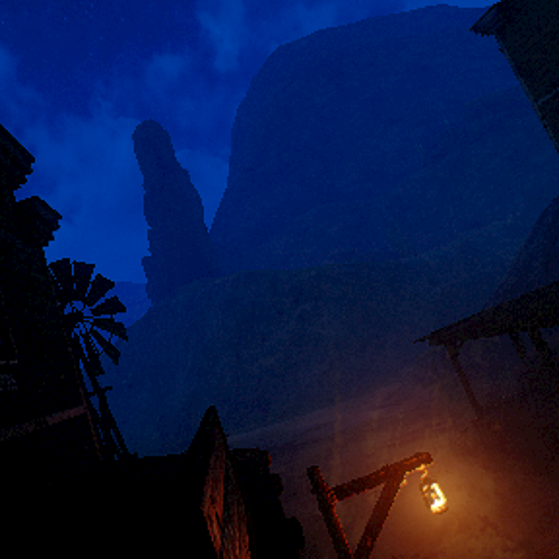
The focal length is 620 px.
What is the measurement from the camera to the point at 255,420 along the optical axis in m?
49.9

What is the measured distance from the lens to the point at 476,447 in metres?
21.8

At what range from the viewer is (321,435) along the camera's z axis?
34.3 m

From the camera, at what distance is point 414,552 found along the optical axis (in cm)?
1516

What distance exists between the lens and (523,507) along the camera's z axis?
15905 mm

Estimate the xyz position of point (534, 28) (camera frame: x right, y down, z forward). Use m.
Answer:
(7.06, -7.22, 18.36)

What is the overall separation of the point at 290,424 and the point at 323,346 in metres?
10.7

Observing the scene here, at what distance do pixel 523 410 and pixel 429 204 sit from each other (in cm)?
6545

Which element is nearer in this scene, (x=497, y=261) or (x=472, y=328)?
(x=472, y=328)

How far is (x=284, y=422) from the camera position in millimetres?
44773

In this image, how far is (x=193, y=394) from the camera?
57060 mm

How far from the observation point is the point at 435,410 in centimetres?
3110

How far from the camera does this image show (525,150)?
247 feet

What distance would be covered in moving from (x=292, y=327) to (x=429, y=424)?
88.6ft

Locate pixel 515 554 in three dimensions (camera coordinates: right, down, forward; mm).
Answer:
(4224, 5015, 13601)

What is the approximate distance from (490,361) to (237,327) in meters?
28.2

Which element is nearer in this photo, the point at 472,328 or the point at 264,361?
the point at 472,328

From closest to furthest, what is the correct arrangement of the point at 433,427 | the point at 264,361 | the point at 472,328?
the point at 472,328 < the point at 433,427 < the point at 264,361

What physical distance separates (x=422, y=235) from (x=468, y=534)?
69873mm

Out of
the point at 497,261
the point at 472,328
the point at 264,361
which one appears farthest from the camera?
the point at 497,261

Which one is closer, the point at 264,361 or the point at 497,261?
the point at 264,361

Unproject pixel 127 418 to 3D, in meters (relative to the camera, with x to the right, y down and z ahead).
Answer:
(-16.15, 14.13, 65.18)

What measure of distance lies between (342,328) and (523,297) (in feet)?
108
